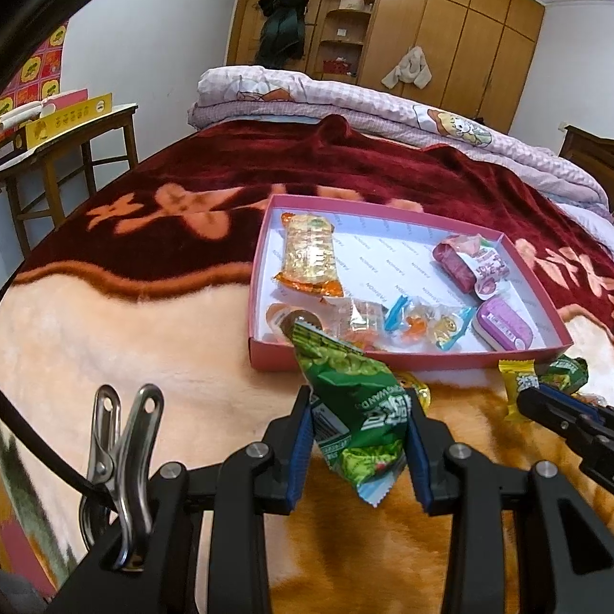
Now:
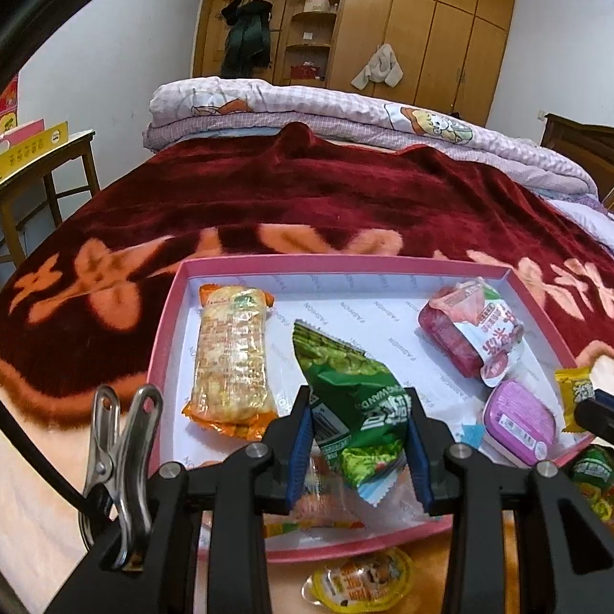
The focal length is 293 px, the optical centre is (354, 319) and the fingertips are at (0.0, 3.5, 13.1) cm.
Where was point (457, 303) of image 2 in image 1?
[460, 243]
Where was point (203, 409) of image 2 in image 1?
[291, 274]
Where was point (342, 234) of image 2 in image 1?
[379, 199]
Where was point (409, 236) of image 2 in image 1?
[428, 208]
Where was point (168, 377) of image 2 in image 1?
[263, 260]
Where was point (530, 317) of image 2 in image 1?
[518, 271]
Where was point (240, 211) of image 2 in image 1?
[298, 176]
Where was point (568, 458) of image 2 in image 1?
[542, 355]
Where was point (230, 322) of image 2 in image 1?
[309, 231]
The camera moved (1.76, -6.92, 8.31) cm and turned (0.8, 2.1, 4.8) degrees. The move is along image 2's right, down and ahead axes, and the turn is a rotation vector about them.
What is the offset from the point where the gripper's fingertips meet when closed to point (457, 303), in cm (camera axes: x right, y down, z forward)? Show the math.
Same point in image 1: (460, 243)
Lens distortion: too large to triangulate
Depth by eye ≈ 19.3 cm
Right of the camera ≈ 7.1 cm
Down from the camera ≈ -1.1 cm
Offset = (right, down, depth) - fingertips = (7.1, -1.1, 19.3) - (0.0, 3.5, 13.1) = (7.1, -4.6, 6.2) cm
Is that point where the fingertips would close? no
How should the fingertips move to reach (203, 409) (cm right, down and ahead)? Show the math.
Same point in image 1: (291, 274)
Lens distortion: too large to triangulate
Depth by eye ≈ 12.5 cm
Right of the camera ≈ -7.4 cm
Down from the camera ≈ 4.4 cm
Offset = (right, down, depth) - fingertips = (-7.4, 4.4, 12.5) - (0.0, 3.5, 13.1) = (-7.4, 0.9, -0.6) cm
Is that point where the fingertips would close? no
